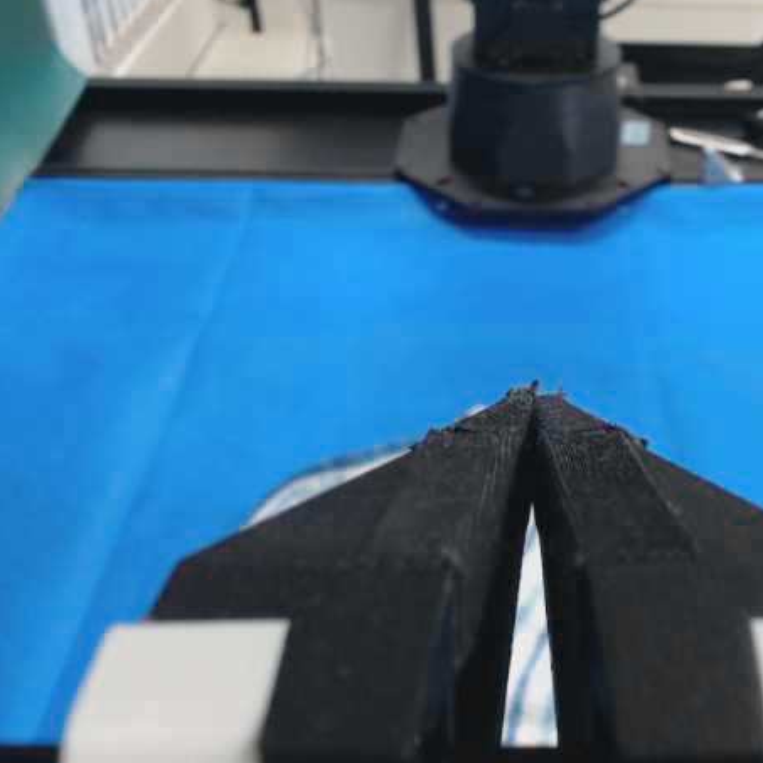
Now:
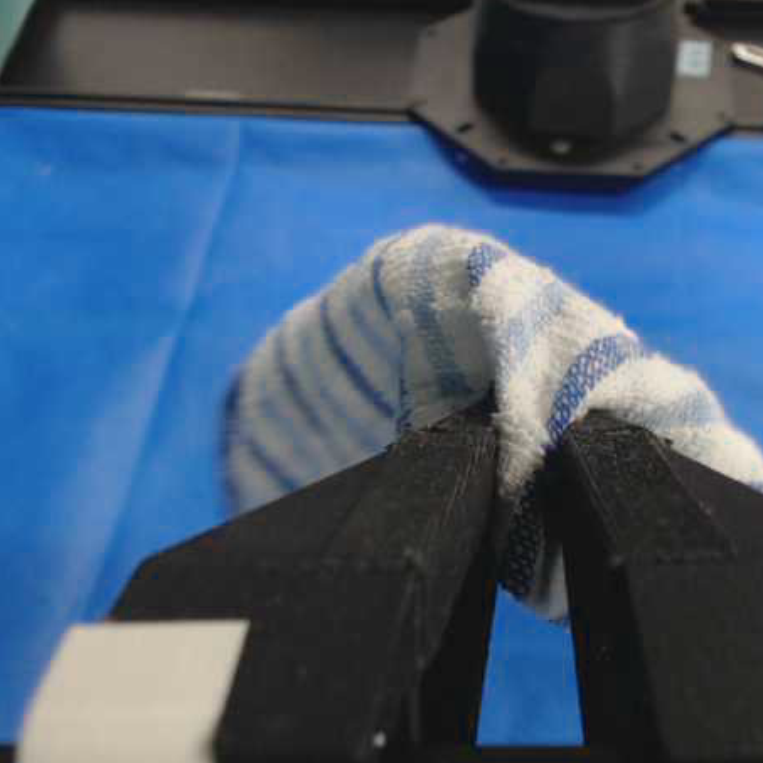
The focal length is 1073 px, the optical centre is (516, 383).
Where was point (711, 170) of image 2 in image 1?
[653, 211]
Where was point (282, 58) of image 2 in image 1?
[285, 145]
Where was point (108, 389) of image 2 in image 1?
[142, 370]
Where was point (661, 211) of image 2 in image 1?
[611, 240]
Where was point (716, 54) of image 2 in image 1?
[655, 131]
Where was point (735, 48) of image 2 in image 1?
[672, 131]
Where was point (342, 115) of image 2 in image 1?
[338, 180]
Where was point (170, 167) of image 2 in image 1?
[192, 218]
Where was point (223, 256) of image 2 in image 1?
[238, 278]
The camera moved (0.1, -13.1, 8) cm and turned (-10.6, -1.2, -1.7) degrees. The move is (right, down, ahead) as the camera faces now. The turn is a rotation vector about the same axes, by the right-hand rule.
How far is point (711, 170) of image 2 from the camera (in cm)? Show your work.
In image 1: (653, 211)
Lens distortion: small
With the camera's turn undone = (653, 211) rotated by (10.6, 1.2, 1.7) degrees = (692, 3)
Shift in y = 3 - 170 = -167 px
Pixels from centre = 3 - 383 = -380 px
Depth = (focal length * move down - pixels from centre * move ahead) / shift = (1073 * (-13.1) - (-380) * 8) / (-167) = (-14056.3 - (-3040)) / (-167) = -11016.3 / (-167) = 66.0 cm
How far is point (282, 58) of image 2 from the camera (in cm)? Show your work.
In image 1: (285, 145)
Lens distortion: small
With the camera's turn undone = (285, 145) rotated by (10.6, 1.2, 1.7) degrees = (306, -80)
Shift in y = -80 - 58 = -138 px
Pixels from centre = -80 - 383 = -463 px
Depth = (focal length * move down - pixels from centre * move ahead) / shift = (1073 * (-13.1) - (-463) * 8) / (-138) = (-14056.3 - (-3704)) / (-138) = -10352.3 / (-138) = 75.0 cm
